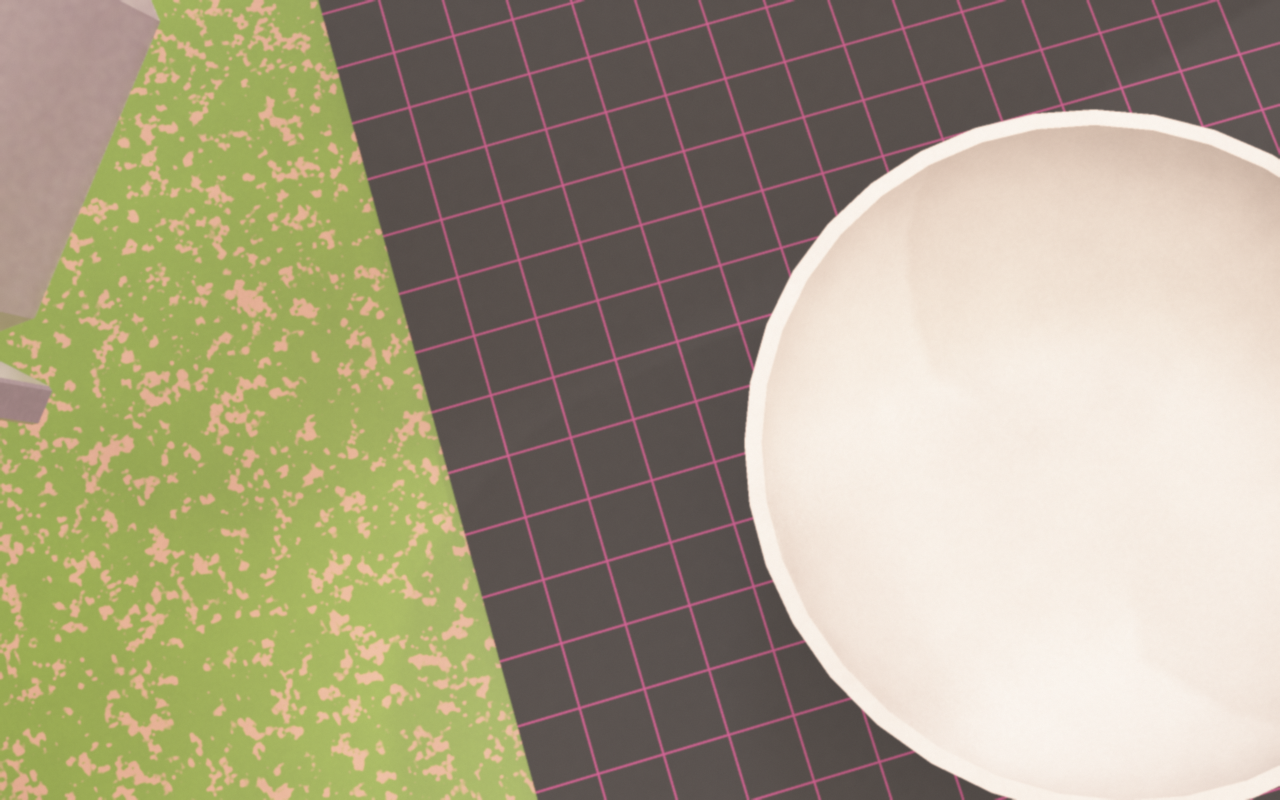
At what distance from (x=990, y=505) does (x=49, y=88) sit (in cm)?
19.5

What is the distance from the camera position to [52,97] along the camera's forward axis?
11.19 inches

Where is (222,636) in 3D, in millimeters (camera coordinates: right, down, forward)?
(-82, 46, 386)

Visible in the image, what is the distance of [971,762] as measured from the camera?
34.1 centimetres

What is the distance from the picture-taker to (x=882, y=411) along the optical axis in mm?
387

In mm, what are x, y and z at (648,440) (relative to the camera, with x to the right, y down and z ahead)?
(2, 8, 393)

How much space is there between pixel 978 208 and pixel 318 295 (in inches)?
5.30

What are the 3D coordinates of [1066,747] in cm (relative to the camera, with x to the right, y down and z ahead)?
(7.8, 6.4, 36.0)

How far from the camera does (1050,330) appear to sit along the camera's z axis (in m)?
0.393

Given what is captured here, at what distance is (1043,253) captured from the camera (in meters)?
0.390

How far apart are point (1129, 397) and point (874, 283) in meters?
0.057

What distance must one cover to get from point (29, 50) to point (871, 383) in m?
0.177

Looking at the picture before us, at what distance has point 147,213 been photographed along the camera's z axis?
40.9 centimetres

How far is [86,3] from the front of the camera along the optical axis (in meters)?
0.283

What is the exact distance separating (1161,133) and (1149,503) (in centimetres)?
7.2

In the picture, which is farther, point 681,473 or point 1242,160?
point 681,473

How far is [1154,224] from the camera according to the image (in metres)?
0.385

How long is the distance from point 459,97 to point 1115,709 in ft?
0.596

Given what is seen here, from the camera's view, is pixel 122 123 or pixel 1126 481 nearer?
pixel 1126 481

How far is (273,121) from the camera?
0.413m
